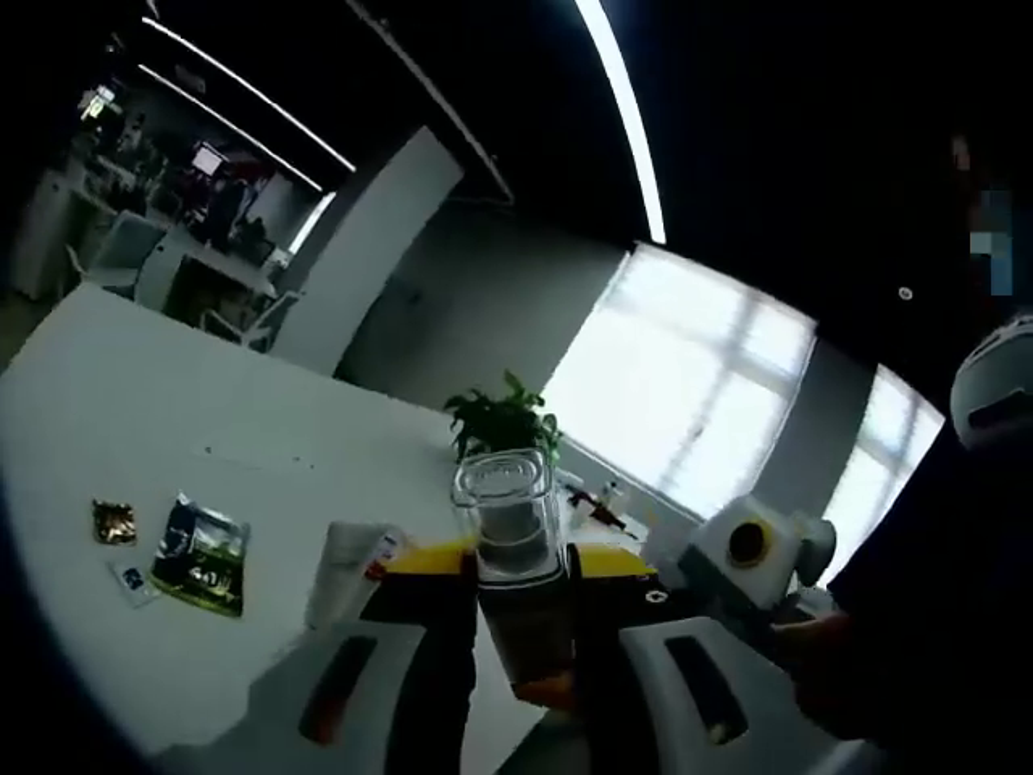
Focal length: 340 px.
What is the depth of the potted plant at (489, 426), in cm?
111.5
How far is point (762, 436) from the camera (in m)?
2.007
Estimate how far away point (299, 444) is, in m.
0.607
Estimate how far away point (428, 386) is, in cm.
313.9
